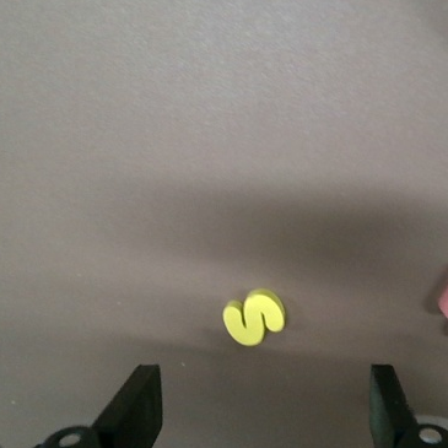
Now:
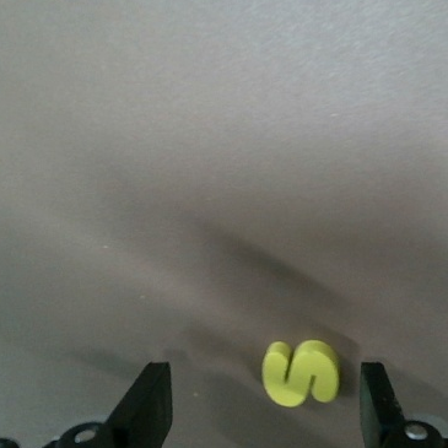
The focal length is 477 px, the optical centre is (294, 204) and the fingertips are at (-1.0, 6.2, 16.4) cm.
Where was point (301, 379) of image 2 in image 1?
[255, 321]
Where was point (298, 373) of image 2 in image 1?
[251, 315]
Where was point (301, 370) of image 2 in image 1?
[252, 312]
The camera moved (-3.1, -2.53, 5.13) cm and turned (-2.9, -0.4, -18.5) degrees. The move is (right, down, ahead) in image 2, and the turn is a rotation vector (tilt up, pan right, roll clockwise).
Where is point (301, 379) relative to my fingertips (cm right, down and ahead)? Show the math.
Same point in image 1: (255, 321)
Lens distortion: small
With the camera's turn undone = (255, 321) rotated by (2.9, 0.4, 18.5) degrees = (228, 278)
Parallax in y = 278 - 379 = -101 px
Pixels from centre = 278 - 204 = 74 px
Depth = (focal length * move down - pixels from centre * move ahead) / parallax = (477 * (-2.53) - 74 * 5.13) / (-101) = (-1206.81 - 379.62) / (-101) = -1586.43 / (-101) = 15.7 cm
Right of the camera = (x - centre x) * depth / focal length = (301 - 294) * 15.7 / 477 = 0.2 cm
Down from the camera = (y - centre y) * depth / focal length = (379 - 204) * 15.7 / 477 = 5.8 cm
From the fingertips = (right, down, depth) - fingertips = (0.2, 5.8, 15.7) - (-1.0, 6.2, 16.4) = (1.2, -0.4, -0.7) cm
Between the fingers? yes
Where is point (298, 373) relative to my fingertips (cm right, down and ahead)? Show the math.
Same point in image 1: (251, 315)
Lens distortion: small
With the camera's turn undone = (251, 315) rotated by (2.9, 0.4, 18.5) degrees = (226, 272)
Parallax in y = 272 - 373 = -101 px
Pixels from centre = 272 - 204 = 68 px
Depth = (focal length * move down - pixels from centre * move ahead) / parallax = (477 * (-2.53) - 68 * 5.13) / (-101) = (-1206.81 - 348.84) / (-101) = -1555.65 / (-101) = 15.4 cm
Right of the camera = (x - centre x) * depth / focal length = (298 - 294) * 15.4 / 477 = 0.1 cm
Down from the camera = (y - centre y) * depth / focal length = (373 - 204) * 15.4 / 477 = 5.5 cm
From the fingertips = (right, down, depth) - fingertips = (0.1, 5.5, 15.4) - (-1.0, 6.2, 16.4) = (1.1, -0.7, -1.0) cm
Between the fingers? yes
